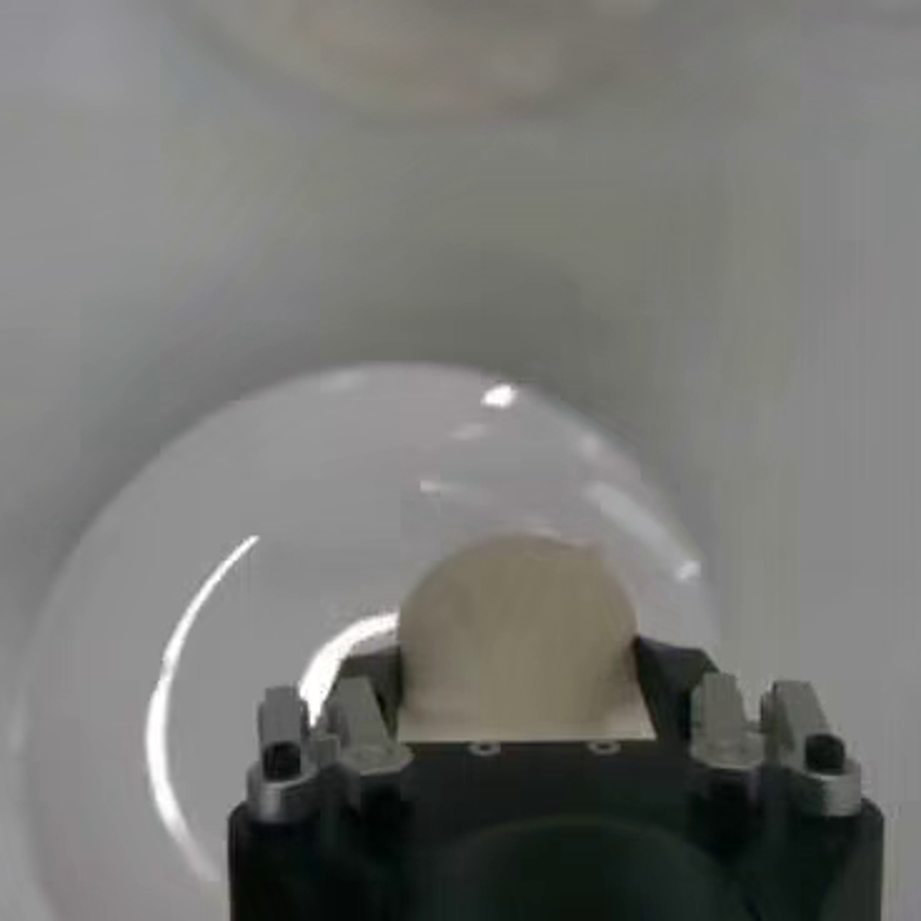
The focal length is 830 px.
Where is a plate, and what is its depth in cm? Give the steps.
Position in the image: (244, 516)
Edge pixels: (30, 765), (622, 450)
Size in the image = √((622 − 30)² + (765 − 450)²) = 671 px
Real size ≈ 28.2 cm
Distance = focal length × real size / size in the image = 830 × 28.2 / 671 = 34.9 cm
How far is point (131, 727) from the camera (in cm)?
34.3
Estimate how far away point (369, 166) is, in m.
0.378
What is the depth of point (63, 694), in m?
0.330
